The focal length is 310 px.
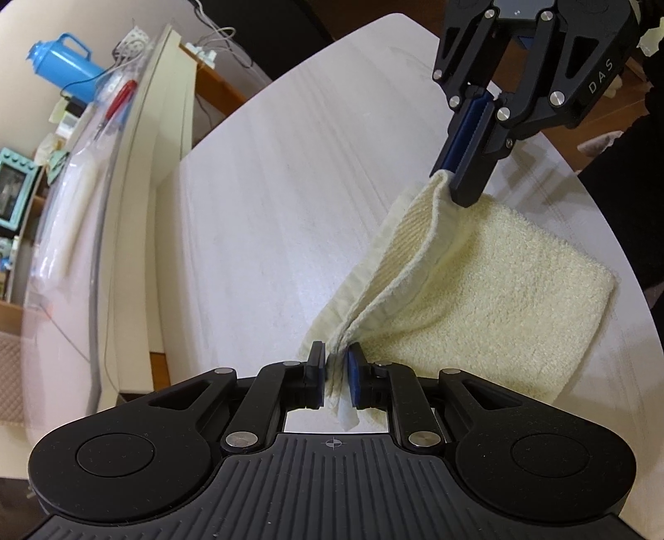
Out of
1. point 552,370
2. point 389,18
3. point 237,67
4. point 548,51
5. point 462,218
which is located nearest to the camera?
point 548,51

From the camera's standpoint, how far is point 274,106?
0.296 m

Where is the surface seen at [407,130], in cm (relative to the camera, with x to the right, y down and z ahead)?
(5.7, -10.8, 21.2)

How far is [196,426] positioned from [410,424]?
0.050 metres

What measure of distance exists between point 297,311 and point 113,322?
0.569 feet

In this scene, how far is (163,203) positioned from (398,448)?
40.0cm

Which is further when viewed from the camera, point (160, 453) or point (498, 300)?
point (498, 300)

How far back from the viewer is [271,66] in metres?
0.952

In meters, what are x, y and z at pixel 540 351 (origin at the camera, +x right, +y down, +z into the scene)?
(0.104, 0.039, 0.126)

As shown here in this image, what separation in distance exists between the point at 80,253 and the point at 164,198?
136 mm

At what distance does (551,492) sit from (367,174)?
215 millimetres

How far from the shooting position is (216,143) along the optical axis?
330 mm

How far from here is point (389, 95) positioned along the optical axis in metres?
0.228

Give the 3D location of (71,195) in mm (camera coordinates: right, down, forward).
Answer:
(-330, -100, 281)

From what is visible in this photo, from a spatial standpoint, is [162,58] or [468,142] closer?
[468,142]

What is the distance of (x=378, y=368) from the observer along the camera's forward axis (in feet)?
0.352

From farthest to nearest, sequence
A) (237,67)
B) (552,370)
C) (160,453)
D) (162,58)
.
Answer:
(237,67)
(162,58)
(552,370)
(160,453)

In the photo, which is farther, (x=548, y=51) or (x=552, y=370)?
(x=552, y=370)

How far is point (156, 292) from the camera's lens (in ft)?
1.023

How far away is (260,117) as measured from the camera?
301 millimetres

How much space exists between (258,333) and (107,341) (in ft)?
0.455

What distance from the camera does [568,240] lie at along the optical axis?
14.1cm

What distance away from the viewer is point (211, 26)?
28.29 inches
